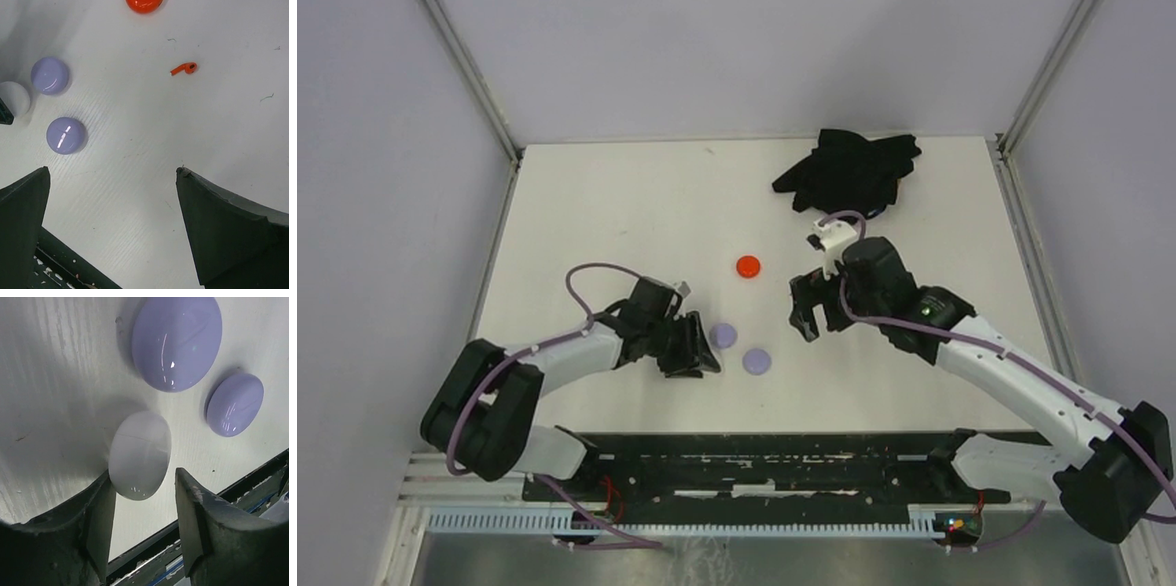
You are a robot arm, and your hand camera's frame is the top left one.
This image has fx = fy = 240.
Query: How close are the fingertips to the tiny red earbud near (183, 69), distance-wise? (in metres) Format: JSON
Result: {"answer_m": 0.201}
